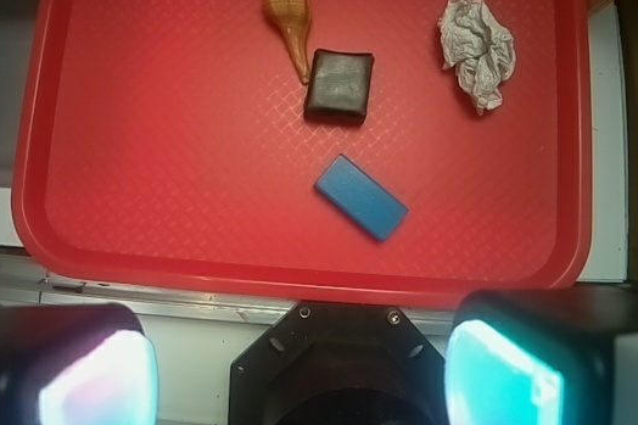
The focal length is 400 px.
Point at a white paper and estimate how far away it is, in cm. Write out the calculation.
Pixel: (476, 45)
Opposite edges: (445, 8), (501, 82)
Size in the image = √((501 − 445)² + (82 − 8)²) = 93 px
True size ≈ 6.5 cm
Distance = focal length × true size ÷ size in the image = 400 × 6.5 ÷ 93 = 28.0 cm
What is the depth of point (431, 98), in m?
0.293
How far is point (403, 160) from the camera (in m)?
0.289
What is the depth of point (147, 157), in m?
0.294
